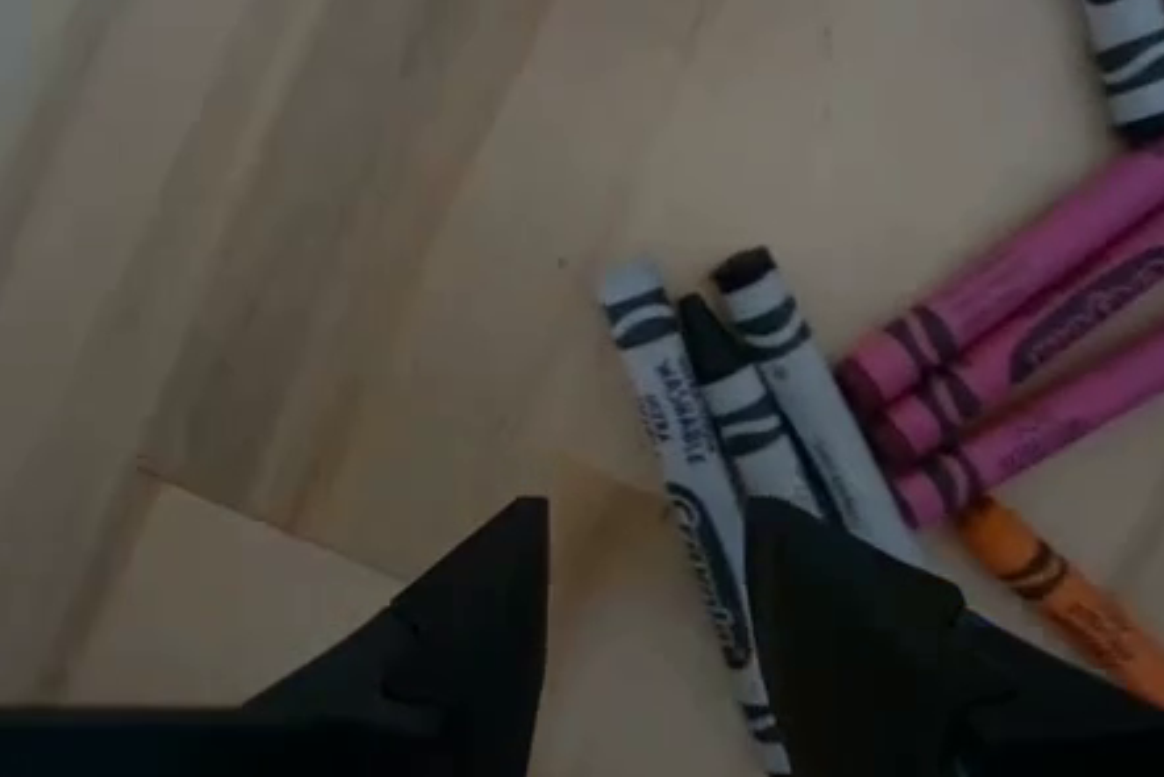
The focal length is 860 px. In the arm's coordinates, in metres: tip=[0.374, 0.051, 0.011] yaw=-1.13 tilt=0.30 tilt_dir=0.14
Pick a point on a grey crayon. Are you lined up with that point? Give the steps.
Grey crayon: at (707, 522)
Where the gripper would land: (650, 524)
Offset right in the picture ≈ 0.007 m
Offset up in the picture ≈ 0.001 m
Picture right, in the arm's axes = (cos(yaw), sin(yaw)) = (cos(-1.13), sin(-1.13)) = (0.427, -0.904)
Picture up, in the arm's axes = (-sin(yaw), cos(yaw)) = (0.904, 0.427)
Move = offset right * picture right + offset up * picture up = 0.007 * (0.427, -0.904) + 0.001 * (0.904, 0.427) = (0.004, -0.006) m
Target = tip + move = (0.374, 0.051) + (0.004, -0.006) = (0.378, 0.045) m
Distance to move = sqrt(0.004^2 + (-0.006)^2) = 0.007 m
Lined up (within 0.02 m)? 0.007 < 0.02, so yes
